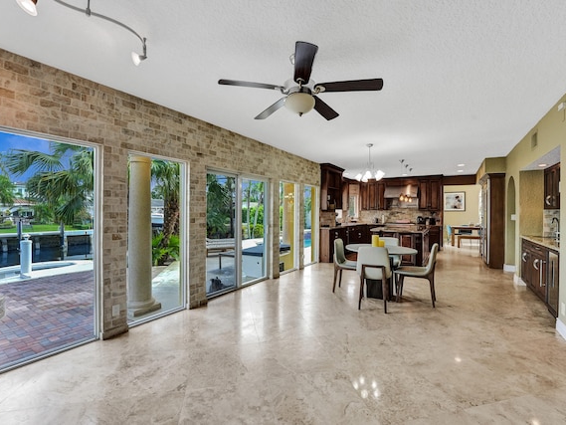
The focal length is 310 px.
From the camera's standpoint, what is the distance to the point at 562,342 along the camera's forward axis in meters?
3.09

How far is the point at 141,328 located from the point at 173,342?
61 centimetres

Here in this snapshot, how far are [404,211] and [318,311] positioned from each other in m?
7.67

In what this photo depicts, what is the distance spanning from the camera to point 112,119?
3.27 m

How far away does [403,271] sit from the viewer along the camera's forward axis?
4.41m

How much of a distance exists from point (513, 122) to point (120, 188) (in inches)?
200

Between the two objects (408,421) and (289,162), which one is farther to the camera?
(289,162)

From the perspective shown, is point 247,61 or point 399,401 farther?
point 247,61

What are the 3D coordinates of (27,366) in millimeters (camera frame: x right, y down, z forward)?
(-2191, 1322, 2692)

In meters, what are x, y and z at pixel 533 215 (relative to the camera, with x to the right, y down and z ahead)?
(4.41, 0.05, 5.39)

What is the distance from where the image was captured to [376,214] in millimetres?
11171

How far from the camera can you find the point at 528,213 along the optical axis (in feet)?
17.8

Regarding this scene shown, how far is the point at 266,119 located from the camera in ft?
13.8

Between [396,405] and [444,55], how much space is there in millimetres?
2640

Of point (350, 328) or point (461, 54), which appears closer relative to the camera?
point (461, 54)

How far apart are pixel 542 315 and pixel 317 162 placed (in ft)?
17.0

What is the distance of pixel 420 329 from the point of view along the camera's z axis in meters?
3.45

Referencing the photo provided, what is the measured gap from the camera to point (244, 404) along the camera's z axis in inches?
85.4

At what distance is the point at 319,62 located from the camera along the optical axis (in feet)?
8.40

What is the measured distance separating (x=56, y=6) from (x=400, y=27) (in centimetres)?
220

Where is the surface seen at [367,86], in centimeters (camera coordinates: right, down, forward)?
(61, -92, 224)

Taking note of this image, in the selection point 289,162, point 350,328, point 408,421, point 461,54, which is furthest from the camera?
point 289,162

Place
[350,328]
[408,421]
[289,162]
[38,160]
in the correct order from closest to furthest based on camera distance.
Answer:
[408,421] < [38,160] < [350,328] < [289,162]
